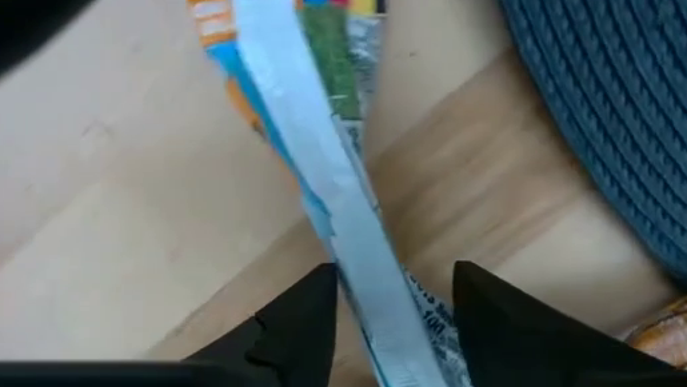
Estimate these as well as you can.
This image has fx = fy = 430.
[request] I need to know which of the spot at (191, 295) and the spot at (352, 86) is farther from the camera.
[reply] spot at (191, 295)
[request] how far the thin light-blue wrapped bar seen at (343, 218) from the spot at (394, 355)
Use metres. Roughly is fine. Number only.
[reply] 0.04
[request] What depth does the camera see the spot at (315, 355) at? Use metres. Roughly is fine. Number only.
[reply] 0.08
[request] What depth would a depth sensor at the camera report for the thin light-blue wrapped bar seen at (343, 218)? Use metres. Roughly is fine. Number only.
[reply] 0.10
[request] Give me the depth of the spot at (394, 355). Use metres. Roughly is fine. Number only.
[reply] 0.10
